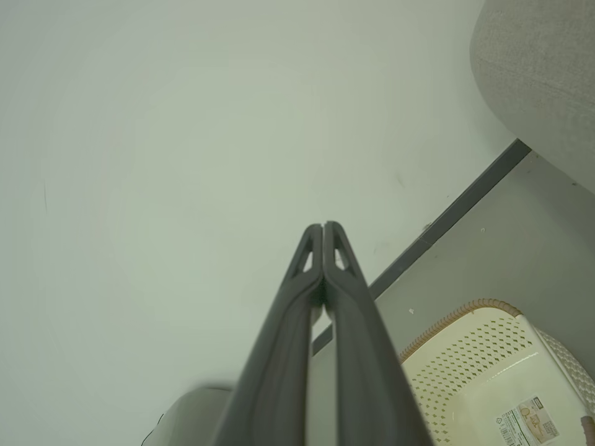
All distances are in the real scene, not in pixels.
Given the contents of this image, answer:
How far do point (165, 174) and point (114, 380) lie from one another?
984 mm

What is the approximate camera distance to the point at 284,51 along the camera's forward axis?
45.5cm

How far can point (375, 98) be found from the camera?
496 mm

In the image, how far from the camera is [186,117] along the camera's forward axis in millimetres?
521

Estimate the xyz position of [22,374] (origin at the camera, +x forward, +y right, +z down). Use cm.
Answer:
(113.9, -102.6, 56.6)

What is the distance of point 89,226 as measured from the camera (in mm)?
671

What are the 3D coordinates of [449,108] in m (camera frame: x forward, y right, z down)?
(0.503, 0.254, -0.191)

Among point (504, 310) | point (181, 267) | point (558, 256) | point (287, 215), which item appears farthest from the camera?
point (181, 267)

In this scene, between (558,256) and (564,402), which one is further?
(558,256)

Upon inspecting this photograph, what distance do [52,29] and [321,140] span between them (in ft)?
1.399

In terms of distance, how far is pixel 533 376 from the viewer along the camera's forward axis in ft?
1.342

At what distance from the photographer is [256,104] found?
0.506 metres

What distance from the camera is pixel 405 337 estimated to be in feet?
2.195

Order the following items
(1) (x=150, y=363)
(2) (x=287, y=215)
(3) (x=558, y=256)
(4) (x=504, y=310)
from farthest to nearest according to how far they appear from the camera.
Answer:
(1) (x=150, y=363) > (2) (x=287, y=215) > (3) (x=558, y=256) > (4) (x=504, y=310)

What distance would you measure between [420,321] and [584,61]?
0.575 m

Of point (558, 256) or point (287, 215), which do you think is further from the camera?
point (287, 215)

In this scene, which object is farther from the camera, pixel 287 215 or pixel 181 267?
pixel 181 267

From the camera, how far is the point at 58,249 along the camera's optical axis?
2.344ft

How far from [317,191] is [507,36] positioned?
40.0 cm

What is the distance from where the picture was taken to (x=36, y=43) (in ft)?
1.441

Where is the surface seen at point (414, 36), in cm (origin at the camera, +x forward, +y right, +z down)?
(43.8, 17.1, -27.3)

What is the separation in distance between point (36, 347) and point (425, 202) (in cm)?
126.2

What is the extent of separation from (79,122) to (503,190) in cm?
77.3
